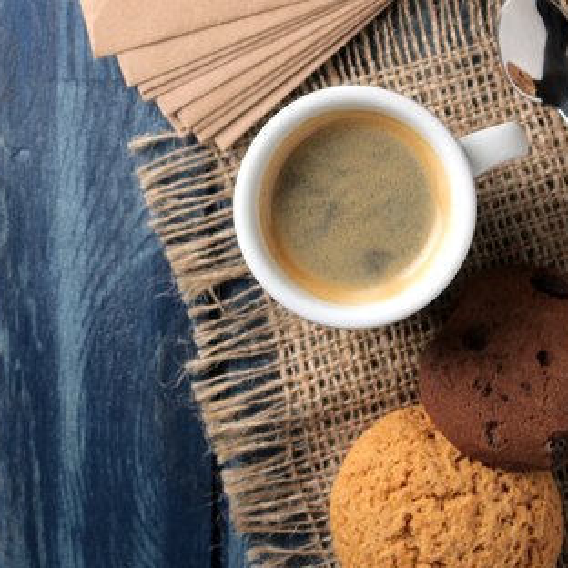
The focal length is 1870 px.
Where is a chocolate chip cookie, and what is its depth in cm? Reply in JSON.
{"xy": [521, 370], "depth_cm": 54.6}
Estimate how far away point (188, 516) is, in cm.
59.4
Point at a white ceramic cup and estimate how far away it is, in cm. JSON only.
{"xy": [459, 213], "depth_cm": 53.1}
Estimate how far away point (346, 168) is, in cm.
54.8
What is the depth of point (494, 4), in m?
0.577
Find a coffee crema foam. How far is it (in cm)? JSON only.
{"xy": [355, 206], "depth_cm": 55.0}
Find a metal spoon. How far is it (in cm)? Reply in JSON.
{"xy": [556, 86], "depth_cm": 57.1}
